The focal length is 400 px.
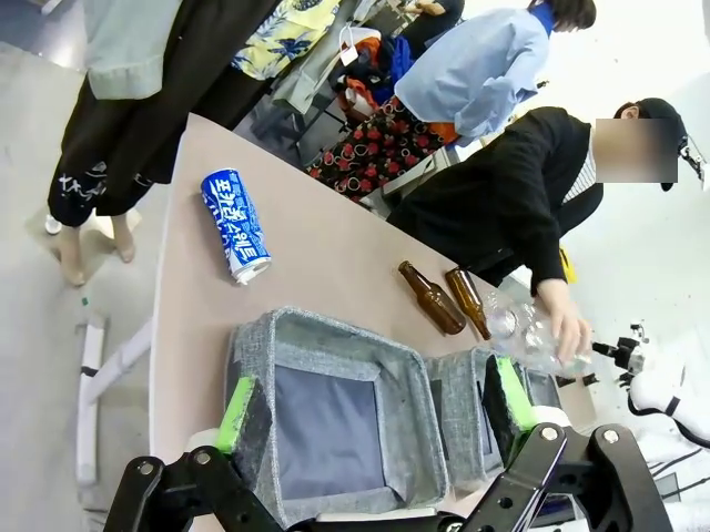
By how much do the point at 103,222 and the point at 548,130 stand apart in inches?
54.40

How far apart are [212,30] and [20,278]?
959 mm

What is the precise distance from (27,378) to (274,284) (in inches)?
34.60

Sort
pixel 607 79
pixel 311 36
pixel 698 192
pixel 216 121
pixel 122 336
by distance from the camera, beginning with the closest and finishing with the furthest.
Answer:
pixel 311 36 < pixel 216 121 < pixel 122 336 < pixel 698 192 < pixel 607 79

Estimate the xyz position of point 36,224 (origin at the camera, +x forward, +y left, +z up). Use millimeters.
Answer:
(976, 1002, 150)

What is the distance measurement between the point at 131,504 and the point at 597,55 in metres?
3.121

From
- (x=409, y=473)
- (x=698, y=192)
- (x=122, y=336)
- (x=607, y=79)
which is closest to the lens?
(x=409, y=473)

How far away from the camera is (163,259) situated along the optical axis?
15.91 inches

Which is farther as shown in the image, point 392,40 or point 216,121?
point 392,40

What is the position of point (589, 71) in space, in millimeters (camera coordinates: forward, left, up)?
(2205, -1625, 1389)

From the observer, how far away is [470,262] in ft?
3.649

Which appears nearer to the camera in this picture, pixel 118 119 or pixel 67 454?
pixel 118 119

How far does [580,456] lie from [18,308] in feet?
4.195

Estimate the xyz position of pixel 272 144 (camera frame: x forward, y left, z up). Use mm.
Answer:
(2161, 465, 719)

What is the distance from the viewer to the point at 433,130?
4.879 ft

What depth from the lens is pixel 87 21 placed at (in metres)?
0.378

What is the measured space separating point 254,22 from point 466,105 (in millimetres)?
924

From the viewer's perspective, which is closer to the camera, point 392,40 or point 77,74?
point 77,74

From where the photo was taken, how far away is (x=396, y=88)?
146.4cm

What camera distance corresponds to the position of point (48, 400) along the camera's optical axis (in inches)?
32.45

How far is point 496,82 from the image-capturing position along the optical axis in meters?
1.078

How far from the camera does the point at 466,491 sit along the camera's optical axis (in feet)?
2.034

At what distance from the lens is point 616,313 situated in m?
2.352
